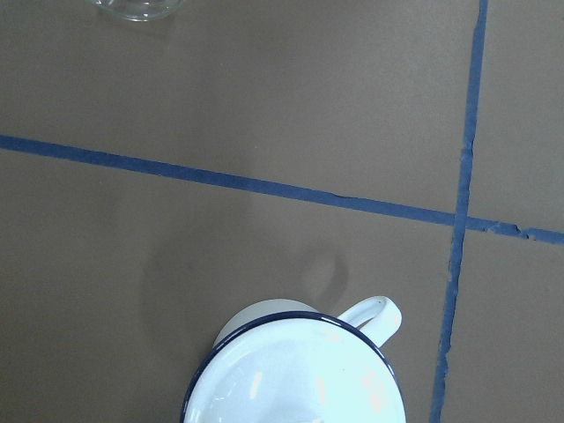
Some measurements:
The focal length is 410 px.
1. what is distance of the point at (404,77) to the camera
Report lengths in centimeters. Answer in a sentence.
In this image, the depth of the point at (404,77) is roughly 32.0 cm.
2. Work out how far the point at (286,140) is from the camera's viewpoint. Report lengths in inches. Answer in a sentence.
The camera sees the point at (286,140) at a depth of 12.1 in.
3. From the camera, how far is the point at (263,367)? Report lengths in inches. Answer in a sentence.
In camera coordinates, the point at (263,367) has a depth of 7.4 in.
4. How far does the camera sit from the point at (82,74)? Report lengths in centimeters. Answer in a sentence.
The camera is separated from the point at (82,74) by 29.5 cm.
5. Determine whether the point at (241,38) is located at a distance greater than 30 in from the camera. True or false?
false
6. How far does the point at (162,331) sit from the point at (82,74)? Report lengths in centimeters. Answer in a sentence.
The distance from the point at (82,74) to the point at (162,331) is 19.3 cm.
